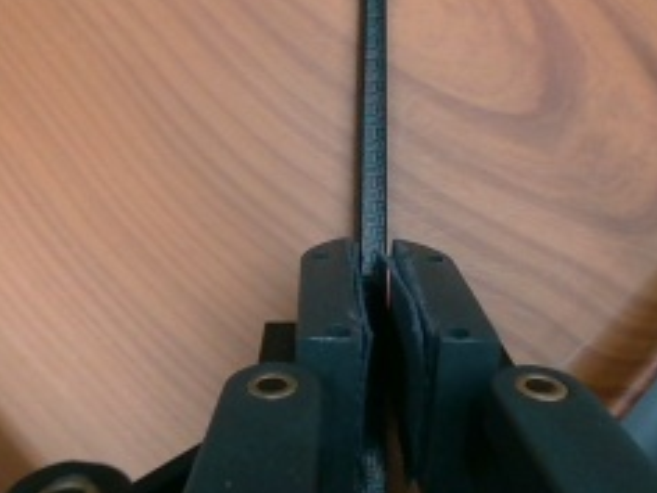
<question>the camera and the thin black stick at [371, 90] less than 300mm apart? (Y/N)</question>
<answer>Y</answer>
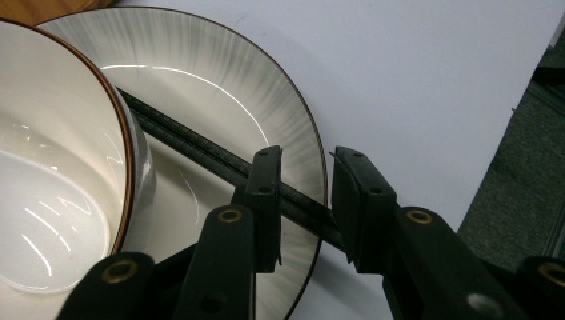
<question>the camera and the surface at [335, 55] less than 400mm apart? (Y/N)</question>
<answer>Y</answer>
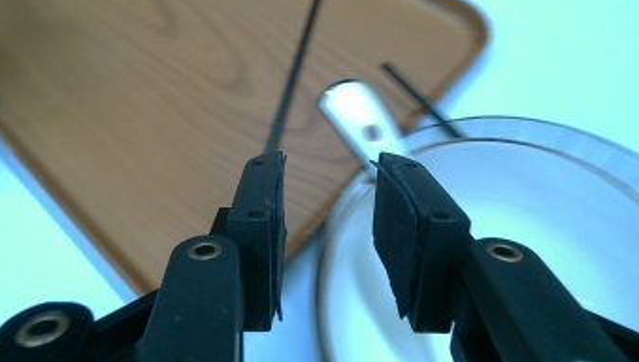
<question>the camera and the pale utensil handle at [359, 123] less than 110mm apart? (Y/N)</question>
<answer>N</answer>
